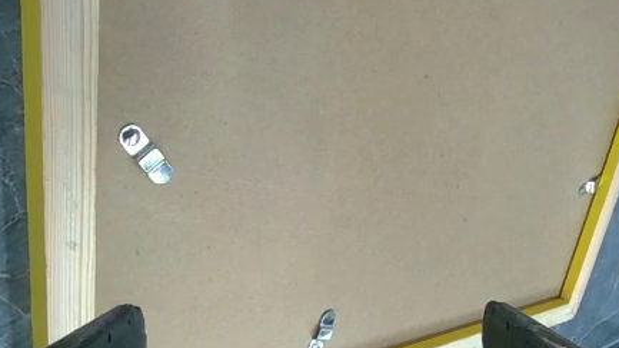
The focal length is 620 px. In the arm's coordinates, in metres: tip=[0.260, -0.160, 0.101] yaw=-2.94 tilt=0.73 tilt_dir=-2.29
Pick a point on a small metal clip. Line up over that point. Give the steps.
Small metal clip: at (142, 149)
Spot straight below the gripper: (166, 198)
Gap right in the picture ≈ -0.006 m
Gap up in the picture ≈ 0.020 m
Picture right, in the arm's axes = (cos(yaw), sin(yaw)) = (cos(-2.94), sin(-2.94)) = (-0.980, -0.200)
Picture up, in the arm's axes = (-sin(yaw), cos(yaw)) = (0.200, -0.980)
Move = gap right × picture right + gap up × picture up = -0.006 × (-0.980, -0.200) + 0.020 × (0.200, -0.980) = (0.010, -0.018) m
Goal = tip + move = (0.260, -0.160) + (0.010, -0.018) = (0.270, -0.178) m
Length of the move = √(0.010² + (-0.018)²) = 0.021 m
Lined up to begin with (within 0.02 m)? 0.021 ≥ 0.02, so no
